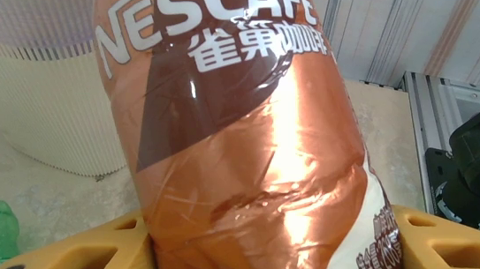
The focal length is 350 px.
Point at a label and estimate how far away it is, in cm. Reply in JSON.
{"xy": [239, 135], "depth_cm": 6.4}
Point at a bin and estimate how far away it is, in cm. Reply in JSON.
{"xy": [44, 108], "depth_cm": 36.0}
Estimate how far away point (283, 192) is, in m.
0.062
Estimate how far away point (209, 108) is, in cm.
6.6
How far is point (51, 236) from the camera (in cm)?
39.0
